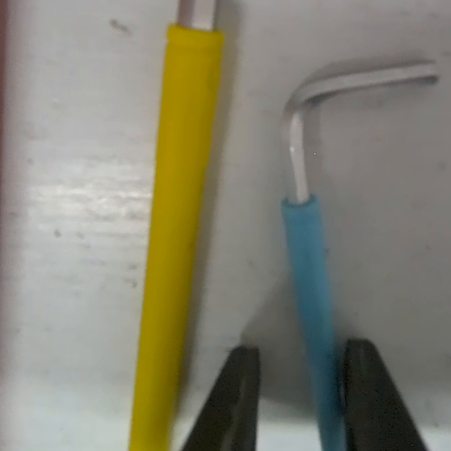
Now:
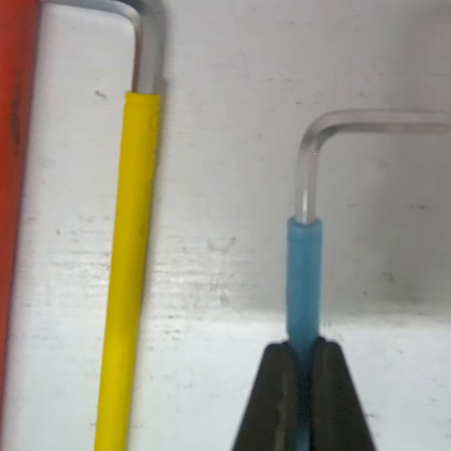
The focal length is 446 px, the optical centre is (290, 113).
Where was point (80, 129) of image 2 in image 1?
[87, 81]
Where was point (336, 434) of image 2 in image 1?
on the gripper
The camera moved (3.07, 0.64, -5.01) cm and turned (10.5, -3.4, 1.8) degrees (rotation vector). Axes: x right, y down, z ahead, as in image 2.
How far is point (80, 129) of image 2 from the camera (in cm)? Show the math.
Match in image 1: (87, 81)
Lens distortion: small
Corrected for the turn = (87, 81) rotated by (-10.5, 3.4, -1.8) degrees = (118, 169)
Disparity in y = 169 - 129 = 40 px
Pixels from centre = 169 - 113 = 56 px
Depth = (focal length * move down - pixels from centre * move ahead) / disparity = (446 * 0.64 - 56 * (-5.01)) / 40 = (285.44 - (-280.56)) / 40 = 566 / 40 = 14.2 cm
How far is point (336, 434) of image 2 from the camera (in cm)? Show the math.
Match in image 1: it moves with the camera, so can't triangulate
Depth ~ 6.9 cm
